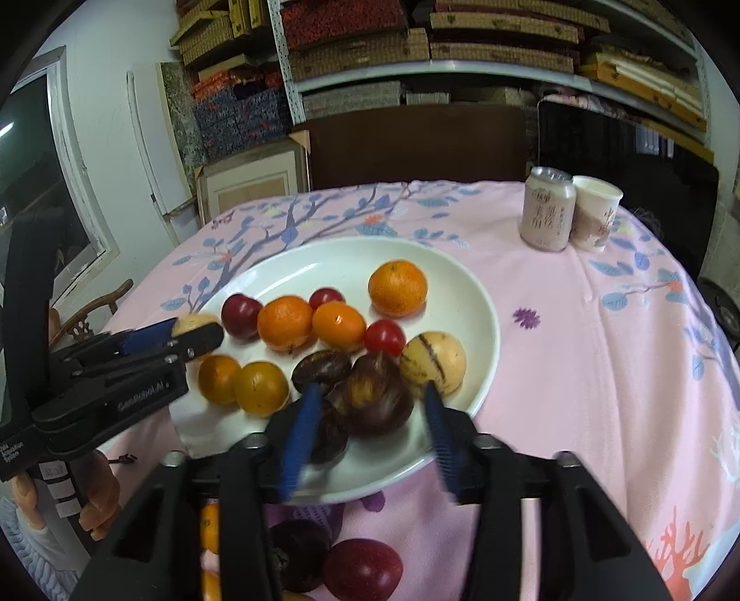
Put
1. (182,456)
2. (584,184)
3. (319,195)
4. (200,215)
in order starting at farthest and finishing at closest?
(200,215) > (319,195) > (584,184) > (182,456)

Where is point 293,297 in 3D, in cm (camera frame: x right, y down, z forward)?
(-5.9, -1.4, 20.9)

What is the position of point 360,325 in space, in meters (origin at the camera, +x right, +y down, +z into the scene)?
(-0.008, 0.006, 0.199)

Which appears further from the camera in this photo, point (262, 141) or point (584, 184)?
point (262, 141)

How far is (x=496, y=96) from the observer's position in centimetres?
73.7

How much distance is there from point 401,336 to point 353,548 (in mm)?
134

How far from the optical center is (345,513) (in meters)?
0.134

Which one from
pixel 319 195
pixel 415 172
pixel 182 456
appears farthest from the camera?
pixel 415 172

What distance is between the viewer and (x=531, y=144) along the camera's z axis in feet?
2.497

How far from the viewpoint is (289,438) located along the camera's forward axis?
78mm

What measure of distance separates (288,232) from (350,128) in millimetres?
763

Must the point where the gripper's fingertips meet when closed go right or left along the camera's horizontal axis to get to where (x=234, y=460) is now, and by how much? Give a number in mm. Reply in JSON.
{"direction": "left", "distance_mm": 38}

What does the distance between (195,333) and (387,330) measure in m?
0.126

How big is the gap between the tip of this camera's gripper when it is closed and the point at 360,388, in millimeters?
15

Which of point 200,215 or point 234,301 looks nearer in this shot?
point 234,301

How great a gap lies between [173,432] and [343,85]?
1.204 m

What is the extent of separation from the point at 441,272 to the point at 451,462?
19.0 cm

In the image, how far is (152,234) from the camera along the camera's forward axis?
1.007 m

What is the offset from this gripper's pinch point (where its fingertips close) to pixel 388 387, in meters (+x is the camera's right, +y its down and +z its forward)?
(0.008, 0.002, 0.021)

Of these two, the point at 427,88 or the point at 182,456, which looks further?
the point at 427,88

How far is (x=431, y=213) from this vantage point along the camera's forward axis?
0.380 m

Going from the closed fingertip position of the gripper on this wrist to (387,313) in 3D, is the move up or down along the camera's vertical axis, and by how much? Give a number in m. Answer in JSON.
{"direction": "up", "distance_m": 0.038}

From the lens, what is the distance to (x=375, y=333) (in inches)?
7.53

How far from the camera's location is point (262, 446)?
0.071m

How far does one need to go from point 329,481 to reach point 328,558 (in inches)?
1.81

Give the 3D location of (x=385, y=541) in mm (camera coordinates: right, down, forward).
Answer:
(7, 123, 119)

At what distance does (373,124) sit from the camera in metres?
0.877
